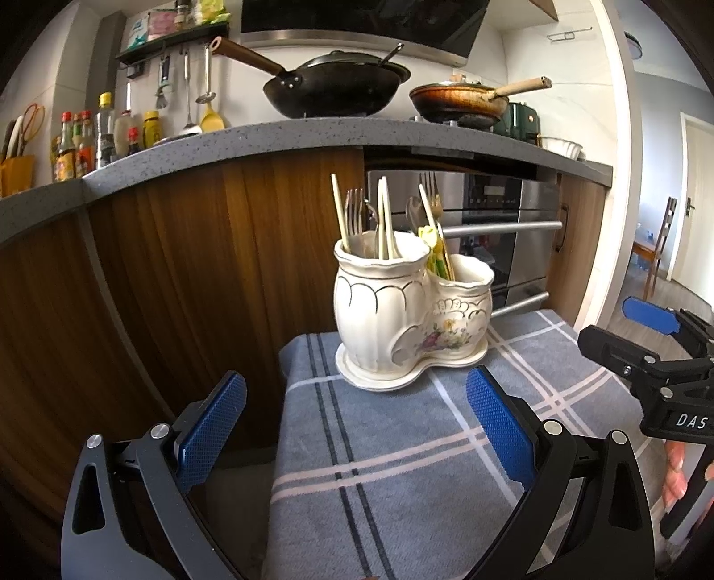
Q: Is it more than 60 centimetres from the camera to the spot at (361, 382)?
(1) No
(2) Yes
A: 1
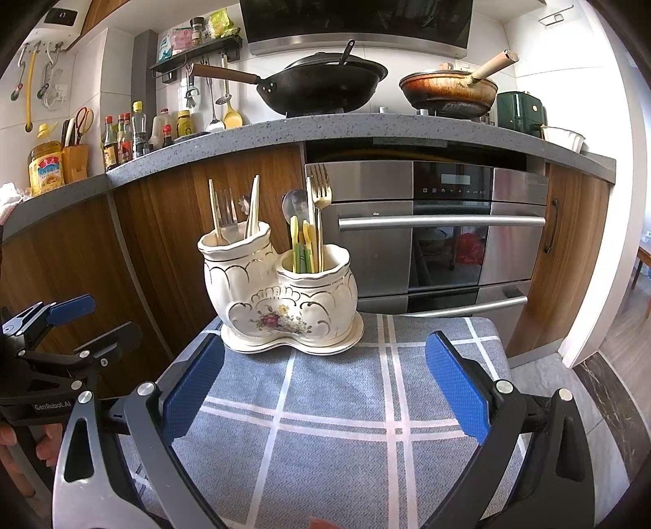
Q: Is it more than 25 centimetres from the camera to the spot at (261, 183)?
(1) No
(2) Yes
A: 2
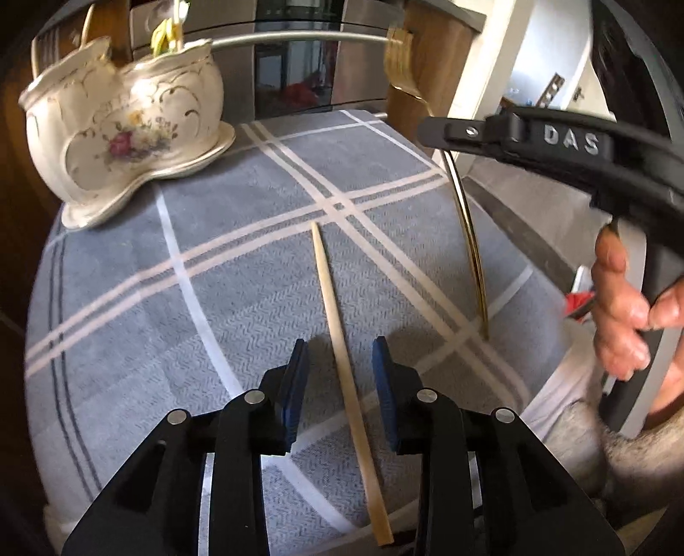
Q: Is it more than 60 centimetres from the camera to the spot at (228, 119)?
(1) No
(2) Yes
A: 1
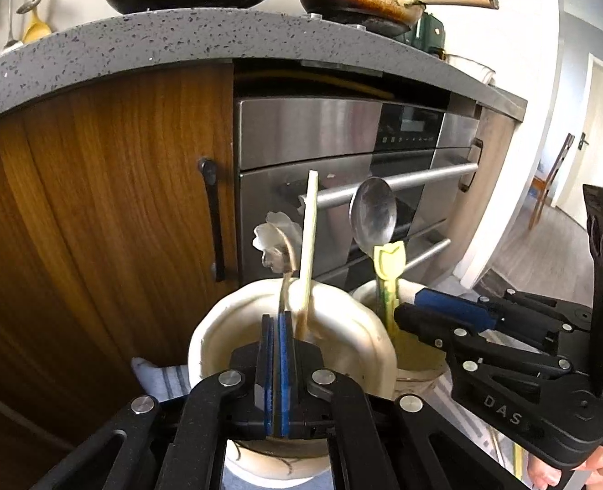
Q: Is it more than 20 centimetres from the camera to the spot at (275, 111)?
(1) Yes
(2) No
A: 1
